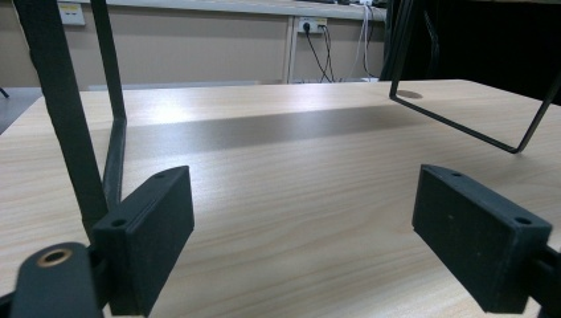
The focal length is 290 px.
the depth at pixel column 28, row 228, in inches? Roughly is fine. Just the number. 8
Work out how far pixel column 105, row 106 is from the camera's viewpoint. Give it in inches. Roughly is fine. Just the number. 16
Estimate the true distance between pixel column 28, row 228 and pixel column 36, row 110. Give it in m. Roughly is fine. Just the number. 0.27
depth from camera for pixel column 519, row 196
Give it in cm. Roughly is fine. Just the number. 29
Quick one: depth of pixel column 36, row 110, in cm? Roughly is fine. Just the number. 39
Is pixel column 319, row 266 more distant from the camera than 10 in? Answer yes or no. No
